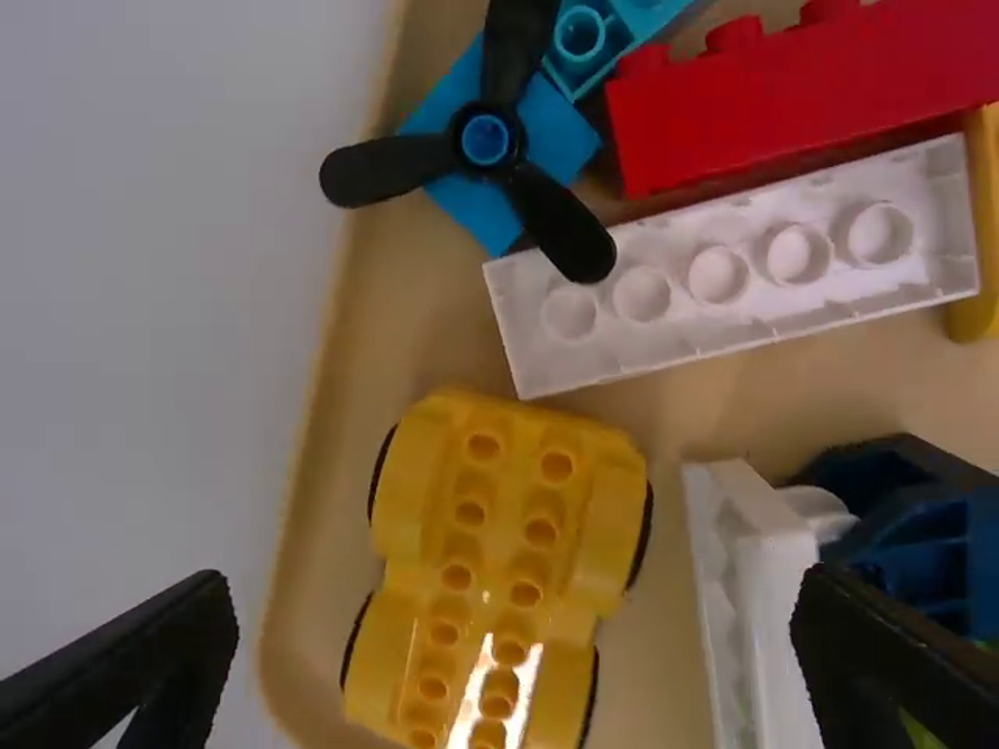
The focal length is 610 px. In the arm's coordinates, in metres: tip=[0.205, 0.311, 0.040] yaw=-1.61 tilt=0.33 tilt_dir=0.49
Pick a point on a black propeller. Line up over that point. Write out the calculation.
Black propeller: pixel (484, 141)
Where the gripper would land: (547, 503)
Offset right in the picture ≈ -0.011 m
Offset up in the picture ≈ 0.075 m
Picture right, in the arm's axes = (cos(yaw), sin(yaw)) = (cos(-1.61), sin(-1.61)) = (-0.039, -0.999)
Picture up, in the arm's axes = (-sin(yaw), cos(yaw)) = (0.999, -0.039)
Move = offset right * picture right + offset up * picture up = -0.011 * (-0.039, -0.999) + 0.075 * (0.999, -0.039) = (0.075, 0.008) m
New position = tip + move = (0.205, 0.311) + (0.075, 0.008) = (0.280, 0.319) m
Distance to move = sqrt(0.075^2 + 0.008^2) = 0.075 m
Lined up before the move (within 0.02 m)? 0.075 >= 0.02, so no
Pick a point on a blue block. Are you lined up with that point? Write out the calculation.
Blue block: pixel (564, 141)
Where the gripper would land: (547, 503)
Offset right in the picture ≈ 0.004 m
Offset up in the picture ≈ 0.076 m
Picture right, in the arm's axes = (cos(yaw), sin(yaw)) = (cos(-1.61), sin(-1.61)) = (-0.039, -0.999)
Picture up, in the arm's axes = (-sin(yaw), cos(yaw)) = (0.999, -0.039)
Move = offset right * picture right + offset up * picture up = 0.004 * (-0.039, -0.999) + 0.076 * (0.999, -0.039) = (0.076, -0.007) m
New position = tip + move = (0.205, 0.311) + (0.076, -0.007) = (0.281, 0.304) m
Distance to move = sqrt(0.076^2 + (-0.007)^2) = 0.076 m
Lined up (within 0.02 m)? 0.076 >= 0.02, so no
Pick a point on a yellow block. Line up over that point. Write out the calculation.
Yellow block: pixel (508, 515)
Where the gripper would land: (547, 503)
Offset right in the picture ≈ -0.009 m
Offset up in the picture ≈ -0.004 m
Picture right, in the arm's axes = (cos(yaw), sin(yaw)) = (cos(-1.61), sin(-1.61)) = (-0.039, -0.999)
Picture up, in the arm's axes = (-sin(yaw), cos(yaw)) = (0.999, -0.039)
Move = offset right * picture right + offset up * picture up = -0.009 * (-0.039, -0.999) + (-0.004) * (0.999, -0.039) = (-0.004, 0.009) m
New position = tip + move = (0.205, 0.311) + (-0.004, 0.009) = (0.201, 0.320) m
Distance to move = sqrt((-0.004)^2 + 0.009^2) = 0.010 m
Lined up before the move (within 0.02 m)? 0.010 < 0.02, so yes
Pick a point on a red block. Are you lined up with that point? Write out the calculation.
Red block: pixel (862, 70)
Where the gripper would land: (547, 503)
Offset right in the picture ≈ 0.054 m
Offset up in the picture ≈ 0.082 m
Picture right, in the arm's axes = (cos(yaw), sin(yaw)) = (cos(-1.61), sin(-1.61)) = (-0.039, -0.999)
Picture up, in the arm's axes = (-sin(yaw), cos(yaw)) = (0.999, -0.039)
Move = offset right * picture right + offset up * picture up = 0.054 * (-0.039, -0.999) + 0.082 * (0.999, -0.039) = (0.080, -0.057) m
New position = tip + move = (0.205, 0.311) + (0.080, -0.057) = (0.285, 0.254) m
Distance to move = sqrt(0.080^2 + (-0.057)^2) = 0.098 m
Lined up (within 0.02 m)? 0.098 >= 0.02, so no
